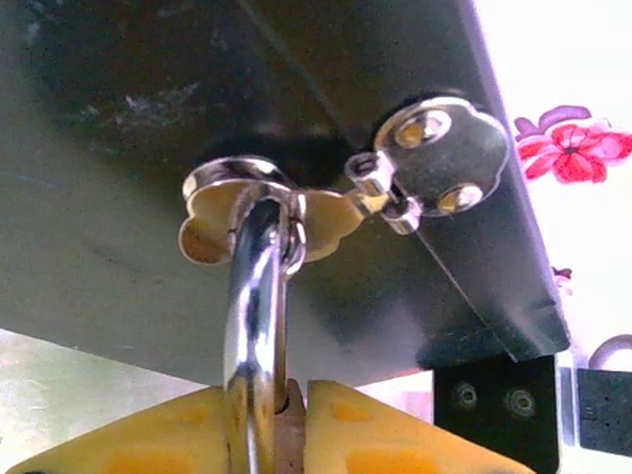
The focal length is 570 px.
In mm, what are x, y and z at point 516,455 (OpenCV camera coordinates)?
(59, 65, 179)

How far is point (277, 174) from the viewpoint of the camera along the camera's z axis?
0.212 ft

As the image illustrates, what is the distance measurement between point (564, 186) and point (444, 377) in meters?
0.47

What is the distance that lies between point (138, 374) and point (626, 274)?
54.3 cm

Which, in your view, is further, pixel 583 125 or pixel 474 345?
pixel 583 125

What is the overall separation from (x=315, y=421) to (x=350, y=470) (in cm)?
1.2

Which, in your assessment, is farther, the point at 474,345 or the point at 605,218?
the point at 605,218

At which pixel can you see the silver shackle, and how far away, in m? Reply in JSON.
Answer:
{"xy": [254, 290], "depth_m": 0.061}

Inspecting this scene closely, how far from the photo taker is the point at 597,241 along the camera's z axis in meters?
0.59

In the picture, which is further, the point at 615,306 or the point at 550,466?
the point at 615,306

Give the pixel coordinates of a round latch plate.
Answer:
[441, 145]

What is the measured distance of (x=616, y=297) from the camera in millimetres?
587

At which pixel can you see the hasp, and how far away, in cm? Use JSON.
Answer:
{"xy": [231, 186], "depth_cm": 6.3}

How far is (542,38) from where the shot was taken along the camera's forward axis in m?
0.62

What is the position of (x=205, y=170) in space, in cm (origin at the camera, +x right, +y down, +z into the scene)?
(-1.3, -0.8, 6.4)

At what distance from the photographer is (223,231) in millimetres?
69

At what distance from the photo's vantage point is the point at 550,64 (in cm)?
61.9

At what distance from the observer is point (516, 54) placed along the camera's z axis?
0.63 metres

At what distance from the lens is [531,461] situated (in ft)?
0.58
